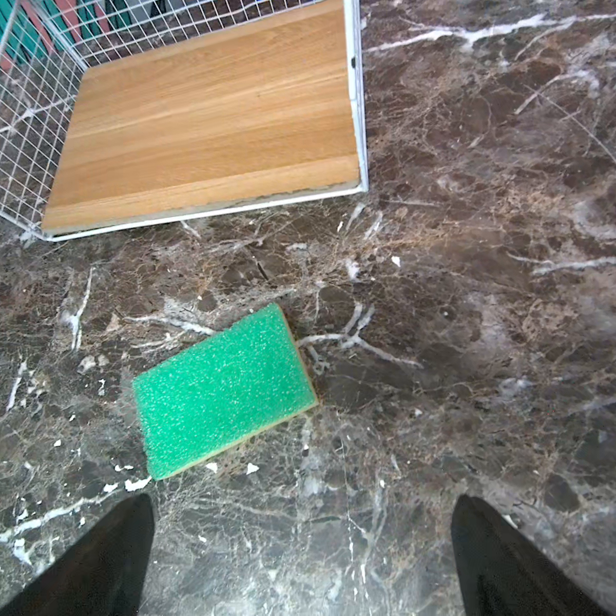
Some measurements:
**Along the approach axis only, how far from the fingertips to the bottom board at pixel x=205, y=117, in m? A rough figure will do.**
0.29 metres.

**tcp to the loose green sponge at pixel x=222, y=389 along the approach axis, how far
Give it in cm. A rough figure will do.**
12 centimetres.

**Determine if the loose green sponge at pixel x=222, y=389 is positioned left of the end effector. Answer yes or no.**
Yes.

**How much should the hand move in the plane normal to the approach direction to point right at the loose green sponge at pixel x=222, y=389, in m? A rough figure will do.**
0.05 metres left and 0.05 metres down.

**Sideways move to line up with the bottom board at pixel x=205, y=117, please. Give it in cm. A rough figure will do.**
8 centimetres left.

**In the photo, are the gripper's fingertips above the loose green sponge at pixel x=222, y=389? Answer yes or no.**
No.

